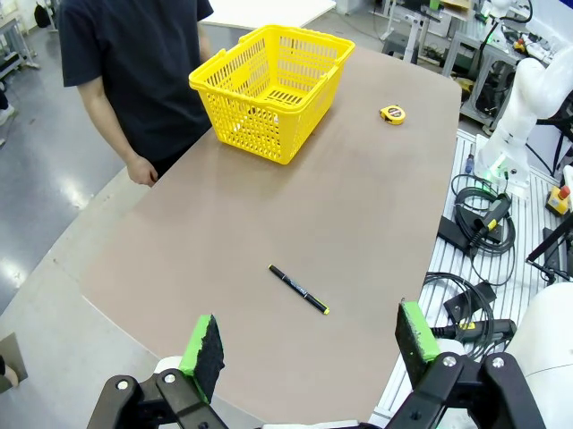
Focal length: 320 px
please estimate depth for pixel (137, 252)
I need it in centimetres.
~59.1 cm
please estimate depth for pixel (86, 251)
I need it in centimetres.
~156.8 cm
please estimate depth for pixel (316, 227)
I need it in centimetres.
~63.4 cm
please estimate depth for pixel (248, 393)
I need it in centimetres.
~45.7 cm
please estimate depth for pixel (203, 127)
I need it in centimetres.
~97.7 cm
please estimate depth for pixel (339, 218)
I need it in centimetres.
~64.8 cm
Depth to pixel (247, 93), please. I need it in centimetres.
~80.2 cm
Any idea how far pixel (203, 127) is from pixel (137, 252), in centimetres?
~52.5 cm
